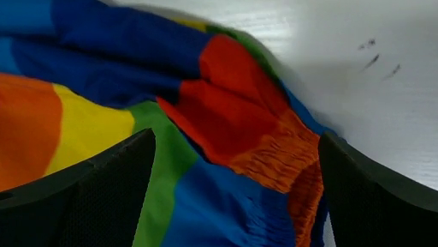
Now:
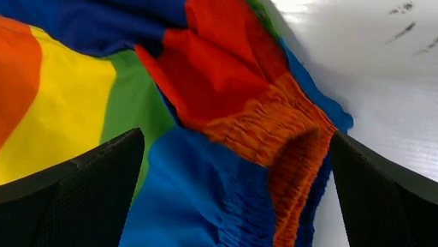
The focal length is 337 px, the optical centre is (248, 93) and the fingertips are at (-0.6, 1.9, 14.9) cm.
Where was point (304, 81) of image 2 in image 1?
[303, 115]
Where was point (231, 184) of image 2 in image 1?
[253, 209]
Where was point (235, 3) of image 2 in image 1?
[241, 54]
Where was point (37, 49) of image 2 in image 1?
[58, 104]
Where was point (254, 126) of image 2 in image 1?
[272, 159]
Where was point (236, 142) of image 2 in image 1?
[258, 173]
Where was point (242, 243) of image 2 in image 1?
out of view
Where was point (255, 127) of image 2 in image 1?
[273, 160]
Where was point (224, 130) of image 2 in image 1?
[247, 164]
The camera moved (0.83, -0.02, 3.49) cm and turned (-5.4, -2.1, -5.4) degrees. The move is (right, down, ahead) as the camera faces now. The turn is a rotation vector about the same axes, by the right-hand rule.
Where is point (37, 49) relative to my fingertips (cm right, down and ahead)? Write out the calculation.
In image 1: (58, 104)
Lens distortion: small
With the camera's turn undone = (58, 104) rotated by (5.4, 2.1, 5.4) degrees = (75, 55)
Shift in x = 75 - 37 = 38 px
Pixels from centre = 75 - 248 = -173 px
Depth = (focal length * move right - pixels from centre * move ahead) / shift = (337 * 0.83 - (-173) * 3.49) / 38 = (279.71 - (-603.77)) / 38 = 883.48 / 38 = 23.2 cm
Right of the camera ≈ -14.7 cm
Down from the camera ≈ -3.1 cm
From the fingertips = (right, down, depth) - fingertips = (-14.7, -3.1, 23.2) - (-0.6, 1.9, 14.9) = (-14.1, -5.0, 8.3) cm
Would the fingertips close on that exact spot? no
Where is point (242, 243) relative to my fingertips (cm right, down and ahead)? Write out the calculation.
In image 1: out of view, so can't triangulate
Depth by eye ≈ 14.6 cm
Right of the camera = (x - centre x) * depth / focal length = (242 - 248) * 14.6 / 337 = -0.3 cm
Down from the camera = (y - centre y) * depth / focal length = (243 - 93) * 14.6 / 337 = 6.5 cm
From the fingertips = (right, down, depth) - fingertips = (-0.3, 6.5, 14.6) - (-0.6, 1.9, 14.9) = (0.3, 4.6, -0.3) cm
Would the fingertips close on that exact spot? no
